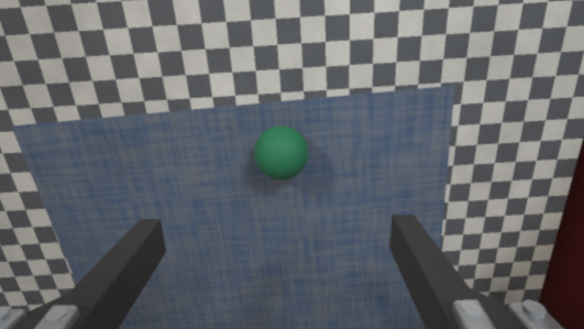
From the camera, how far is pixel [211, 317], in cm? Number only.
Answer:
33.0
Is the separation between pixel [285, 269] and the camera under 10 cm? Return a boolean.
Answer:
false
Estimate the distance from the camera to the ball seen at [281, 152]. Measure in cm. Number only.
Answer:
22.2
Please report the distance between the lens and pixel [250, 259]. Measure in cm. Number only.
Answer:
30.3
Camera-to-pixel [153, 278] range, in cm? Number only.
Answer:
31.1
